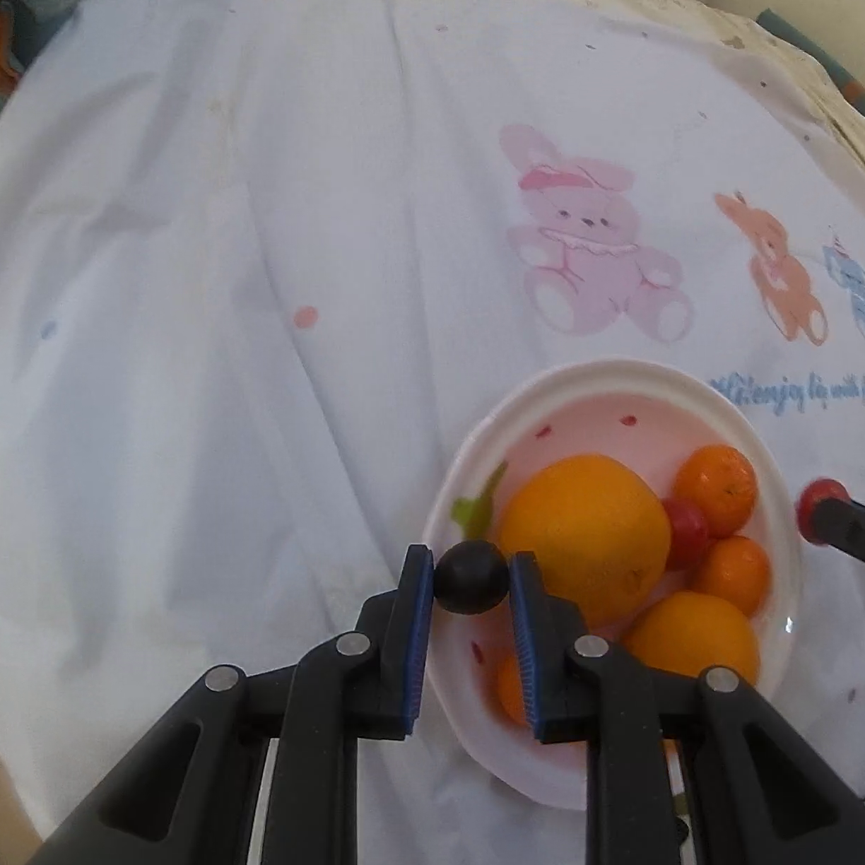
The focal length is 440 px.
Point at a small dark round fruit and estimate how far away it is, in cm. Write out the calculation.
Pixel: (472, 572)
Edge pixels: (471, 540), (471, 614)
Apparent span = 614 - 540 = 74 px
Physical span: about 2.2 cm
Depth = focal length * physical span / apparent span = 440 * 2.2 / 74 = 13.1 cm
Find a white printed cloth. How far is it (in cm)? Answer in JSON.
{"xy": [260, 250], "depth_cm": 16.3}
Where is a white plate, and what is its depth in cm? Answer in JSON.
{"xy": [637, 413], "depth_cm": 19.4}
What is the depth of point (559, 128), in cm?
23.7
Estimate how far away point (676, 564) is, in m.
0.161
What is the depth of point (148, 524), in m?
0.120
